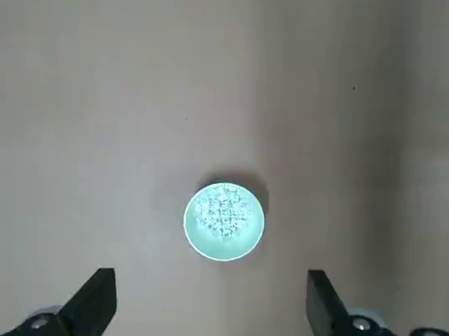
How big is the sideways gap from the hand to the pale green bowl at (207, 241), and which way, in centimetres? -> left by 4.0 centimetres
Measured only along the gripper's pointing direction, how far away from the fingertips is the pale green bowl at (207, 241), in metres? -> 0.411 metres
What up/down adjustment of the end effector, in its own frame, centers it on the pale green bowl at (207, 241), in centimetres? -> down by 13.3 centimetres
